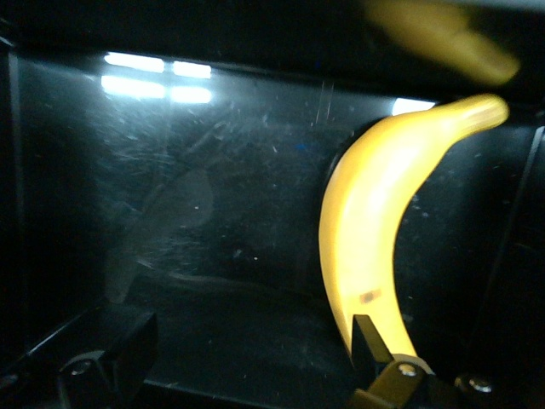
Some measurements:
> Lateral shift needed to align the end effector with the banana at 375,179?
My estimate is 5.7 cm to the right.
